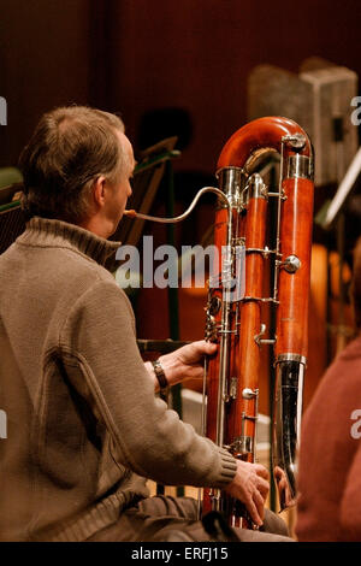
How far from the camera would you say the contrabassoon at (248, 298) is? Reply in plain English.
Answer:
2.21 m from the camera.
